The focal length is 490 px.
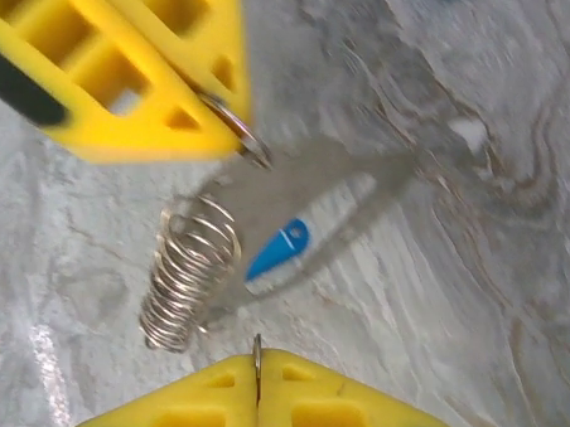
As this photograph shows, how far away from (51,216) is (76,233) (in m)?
0.020

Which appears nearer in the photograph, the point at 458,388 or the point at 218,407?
the point at 218,407

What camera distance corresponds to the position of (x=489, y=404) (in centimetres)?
21.8

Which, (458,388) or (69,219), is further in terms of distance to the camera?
(69,219)

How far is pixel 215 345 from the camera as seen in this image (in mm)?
232

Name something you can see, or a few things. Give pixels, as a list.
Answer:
- blue-headed key [276, 248]
- wire coil [186, 273]

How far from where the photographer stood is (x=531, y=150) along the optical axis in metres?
0.273

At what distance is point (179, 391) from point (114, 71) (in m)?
0.059

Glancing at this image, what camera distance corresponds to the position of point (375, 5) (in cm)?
32.7

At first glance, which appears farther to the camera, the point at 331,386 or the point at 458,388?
the point at 458,388

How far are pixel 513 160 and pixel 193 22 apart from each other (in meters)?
0.223

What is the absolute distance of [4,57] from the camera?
0.077 metres

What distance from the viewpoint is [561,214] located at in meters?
0.256

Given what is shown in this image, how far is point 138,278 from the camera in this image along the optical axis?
248 mm

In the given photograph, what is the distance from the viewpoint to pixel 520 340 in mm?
230

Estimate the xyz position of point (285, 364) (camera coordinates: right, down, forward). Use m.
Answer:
(0.000, 0.026, 0.086)

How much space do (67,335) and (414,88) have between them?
0.769 feet

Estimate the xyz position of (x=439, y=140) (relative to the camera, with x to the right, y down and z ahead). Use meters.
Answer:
(0.086, -0.041, 0.278)
